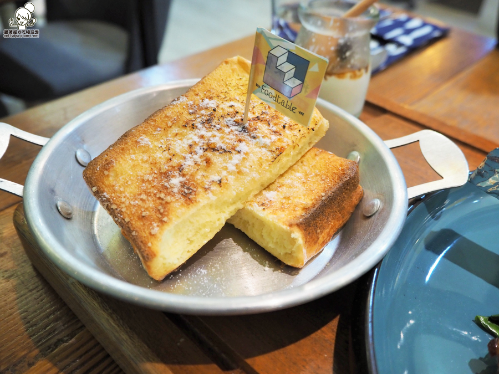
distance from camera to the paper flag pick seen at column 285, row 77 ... 22.4 centimetres.
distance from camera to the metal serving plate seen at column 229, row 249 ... 24.2 centimetres.
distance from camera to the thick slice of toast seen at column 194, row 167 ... 23.2 centimetres.
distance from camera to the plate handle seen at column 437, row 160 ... 24.6 centimetres.
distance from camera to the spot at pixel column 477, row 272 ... 22.3 centimetres.
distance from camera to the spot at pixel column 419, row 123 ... 33.4 centimetres.
